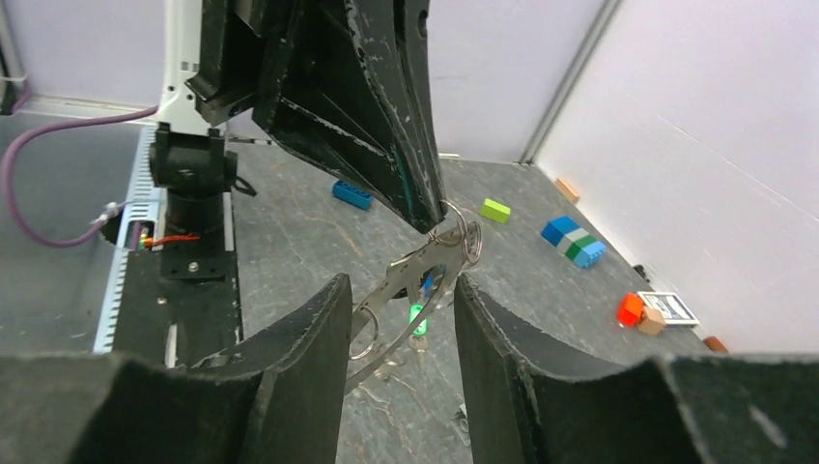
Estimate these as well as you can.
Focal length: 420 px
left or right from the gripper to the silver key = right
fingers to the silver key forward along the approach axis = 13.1 cm
